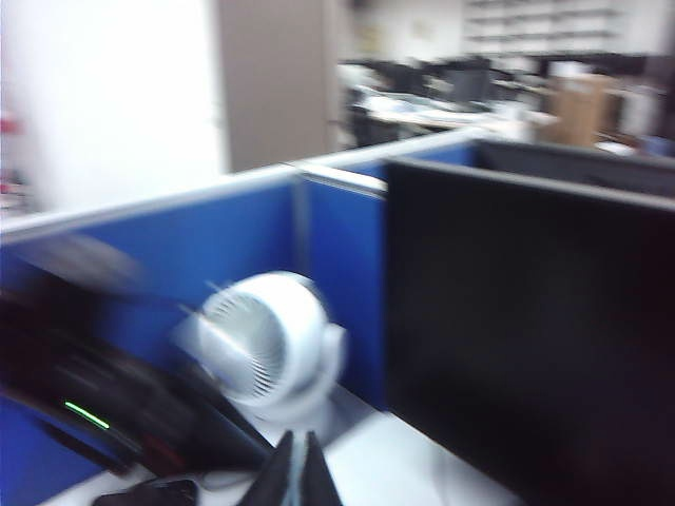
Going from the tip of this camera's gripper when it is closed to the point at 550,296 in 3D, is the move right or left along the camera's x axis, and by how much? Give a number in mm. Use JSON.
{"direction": "right", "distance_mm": 188}

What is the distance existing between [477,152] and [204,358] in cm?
65.4

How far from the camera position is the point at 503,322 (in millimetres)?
467

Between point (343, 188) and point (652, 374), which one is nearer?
point (652, 374)

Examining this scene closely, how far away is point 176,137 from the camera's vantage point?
1.925m

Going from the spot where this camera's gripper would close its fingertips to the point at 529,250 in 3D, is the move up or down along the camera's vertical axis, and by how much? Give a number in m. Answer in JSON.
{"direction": "up", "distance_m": 0.038}

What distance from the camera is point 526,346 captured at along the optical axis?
456 millimetres

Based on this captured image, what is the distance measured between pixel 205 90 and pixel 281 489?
207.8cm

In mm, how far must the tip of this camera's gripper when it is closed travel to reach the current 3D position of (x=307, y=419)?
808

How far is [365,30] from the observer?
556.3cm

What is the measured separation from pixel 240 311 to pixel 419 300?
329 millimetres

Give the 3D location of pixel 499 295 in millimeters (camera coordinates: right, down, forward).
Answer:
(149, 42, 460)

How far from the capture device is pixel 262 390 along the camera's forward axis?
2.516 feet

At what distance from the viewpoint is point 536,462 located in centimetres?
50.0

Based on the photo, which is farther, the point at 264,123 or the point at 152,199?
the point at 264,123

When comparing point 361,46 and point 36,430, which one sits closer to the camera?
point 36,430

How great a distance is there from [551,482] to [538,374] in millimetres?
128

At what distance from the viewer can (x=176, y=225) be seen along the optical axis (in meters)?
0.799

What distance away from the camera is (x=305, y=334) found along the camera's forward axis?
746 millimetres

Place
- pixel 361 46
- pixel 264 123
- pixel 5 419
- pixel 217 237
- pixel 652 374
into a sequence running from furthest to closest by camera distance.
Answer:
1. pixel 361 46
2. pixel 264 123
3. pixel 217 237
4. pixel 5 419
5. pixel 652 374

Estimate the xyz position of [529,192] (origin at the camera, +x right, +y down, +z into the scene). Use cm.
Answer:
(15.6, -5.0, 40.4)

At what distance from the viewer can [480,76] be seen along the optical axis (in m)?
3.825

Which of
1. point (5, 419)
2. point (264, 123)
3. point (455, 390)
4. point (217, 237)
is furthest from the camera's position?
point (264, 123)

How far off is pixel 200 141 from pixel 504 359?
5.846 feet

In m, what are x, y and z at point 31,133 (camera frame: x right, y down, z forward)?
(-1.114, -0.421, 1.716)

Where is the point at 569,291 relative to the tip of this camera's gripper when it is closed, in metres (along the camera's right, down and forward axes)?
(0.198, -0.004, 0.308)

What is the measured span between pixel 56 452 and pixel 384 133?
3242 millimetres
